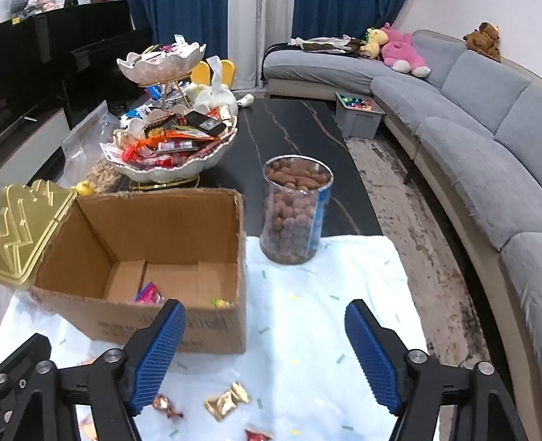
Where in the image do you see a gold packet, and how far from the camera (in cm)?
(228, 402), 25.1 cm

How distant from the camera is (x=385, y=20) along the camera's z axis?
1.81m

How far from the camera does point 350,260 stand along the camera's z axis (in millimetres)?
414

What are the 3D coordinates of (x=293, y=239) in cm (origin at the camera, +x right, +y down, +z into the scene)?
(3.3, 2.8, 37.7)

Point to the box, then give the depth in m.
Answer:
[159, 261], 0.385 m

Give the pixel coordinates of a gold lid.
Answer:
(29, 226)

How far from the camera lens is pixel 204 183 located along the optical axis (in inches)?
21.92

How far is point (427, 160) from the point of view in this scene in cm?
104.0

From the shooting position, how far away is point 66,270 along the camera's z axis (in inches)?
10.09

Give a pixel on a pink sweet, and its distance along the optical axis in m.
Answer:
(148,293), 0.327 m

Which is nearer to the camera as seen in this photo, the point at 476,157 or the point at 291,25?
the point at 476,157

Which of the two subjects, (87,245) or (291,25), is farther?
(291,25)

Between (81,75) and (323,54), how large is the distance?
167.3cm

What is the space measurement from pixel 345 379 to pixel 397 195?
111.2cm

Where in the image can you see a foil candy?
[166,406]

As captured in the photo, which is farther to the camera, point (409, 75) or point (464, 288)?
point (409, 75)

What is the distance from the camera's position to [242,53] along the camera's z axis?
205.3 centimetres

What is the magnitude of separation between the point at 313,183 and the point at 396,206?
3.020ft

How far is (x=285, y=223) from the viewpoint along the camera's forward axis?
363 mm

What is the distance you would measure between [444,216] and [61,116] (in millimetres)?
2244

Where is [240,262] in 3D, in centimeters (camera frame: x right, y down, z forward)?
(-2.7, 3.8, 23.1)

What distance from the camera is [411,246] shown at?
3.193 feet
